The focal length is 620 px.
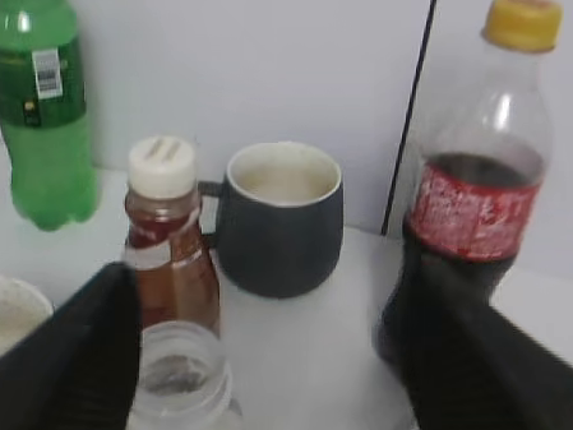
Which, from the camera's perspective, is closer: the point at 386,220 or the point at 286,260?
the point at 286,260

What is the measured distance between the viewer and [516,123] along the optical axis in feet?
0.926

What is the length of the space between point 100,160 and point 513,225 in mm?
368

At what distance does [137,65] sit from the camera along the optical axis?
18.68 inches

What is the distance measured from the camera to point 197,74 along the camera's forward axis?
46.3 cm

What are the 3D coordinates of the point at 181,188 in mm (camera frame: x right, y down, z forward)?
(-48, -12, 284)

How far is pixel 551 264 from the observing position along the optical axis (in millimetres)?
468

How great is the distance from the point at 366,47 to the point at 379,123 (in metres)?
0.057

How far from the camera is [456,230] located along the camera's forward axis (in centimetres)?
30.4

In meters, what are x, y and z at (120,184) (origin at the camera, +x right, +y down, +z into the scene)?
(-0.140, -0.026, 0.528)

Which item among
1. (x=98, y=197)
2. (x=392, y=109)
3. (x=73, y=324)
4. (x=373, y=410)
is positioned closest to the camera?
(x=73, y=324)

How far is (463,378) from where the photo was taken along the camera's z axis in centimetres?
9.3

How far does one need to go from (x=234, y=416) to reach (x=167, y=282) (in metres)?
0.092

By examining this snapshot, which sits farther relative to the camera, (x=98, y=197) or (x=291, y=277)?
(x=98, y=197)

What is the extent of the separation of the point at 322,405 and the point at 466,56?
232mm

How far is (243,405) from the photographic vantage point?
14.23 inches

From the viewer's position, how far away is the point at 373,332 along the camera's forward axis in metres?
0.413

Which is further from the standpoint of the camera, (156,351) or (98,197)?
(98,197)

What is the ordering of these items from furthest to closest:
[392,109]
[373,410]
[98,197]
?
[98,197] > [392,109] > [373,410]

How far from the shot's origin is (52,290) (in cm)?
43.0

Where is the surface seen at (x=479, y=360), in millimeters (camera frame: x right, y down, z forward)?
(26, 20, 87)

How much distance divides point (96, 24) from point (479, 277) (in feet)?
1.079

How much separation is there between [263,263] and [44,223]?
0.588 ft
